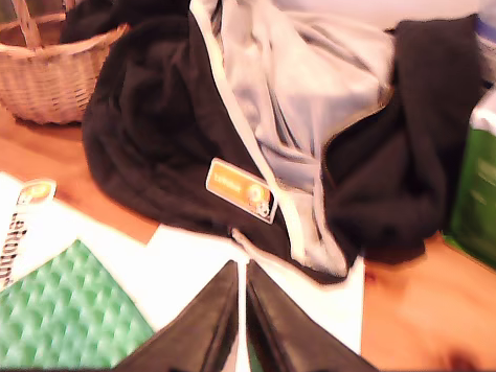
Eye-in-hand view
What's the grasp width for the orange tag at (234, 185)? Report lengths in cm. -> 3.8 centimeters.
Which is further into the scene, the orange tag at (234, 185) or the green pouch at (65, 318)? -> The orange tag.
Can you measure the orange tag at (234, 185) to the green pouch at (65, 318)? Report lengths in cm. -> 23.7 centimeters.
